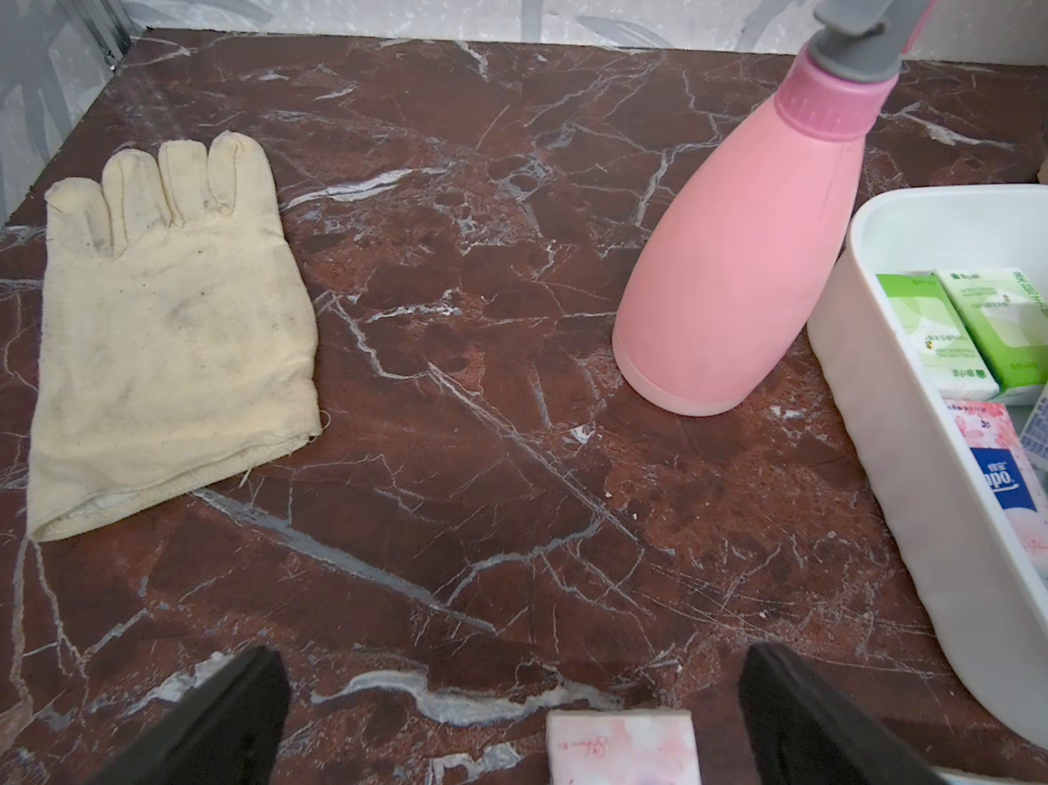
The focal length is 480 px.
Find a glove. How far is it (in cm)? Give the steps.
Location: (177, 397)
Opposite edges: (40, 340), (316, 328)
Span in the image = sqrt((316 - 40)^2 + (340 - 328)^2) = 276 px
True span: about 14.7 cm
Distance = focal length * true span / span in the image = 480 * 14.7 / 276 = 25.6 cm
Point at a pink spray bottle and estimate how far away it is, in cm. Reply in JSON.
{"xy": [726, 284], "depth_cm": 19.1}
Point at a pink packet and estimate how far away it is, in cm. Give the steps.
Location: (622, 758)
Opposite edges: (551, 770), (699, 769)
Span in the image = sqrt((699 - 551)^2 + (770 - 769)^2) = 148 px
True span: about 5.0 cm
Distance = focal length * true span / span in the image = 480 * 5.0 / 148 = 16.2 cm
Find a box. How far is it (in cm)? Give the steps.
Location: (937, 335)
Opposite edges: (903, 275), (974, 400)
Span in the image = sqrt((974 - 903)^2 + (400 - 275)^2) = 144 px
True span: about 7.2 cm
Distance = focal length * true span / span in the image = 480 * 7.2 / 144 = 24.0 cm
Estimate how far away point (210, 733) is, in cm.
7.4
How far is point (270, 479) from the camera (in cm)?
23.7
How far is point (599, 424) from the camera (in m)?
0.26
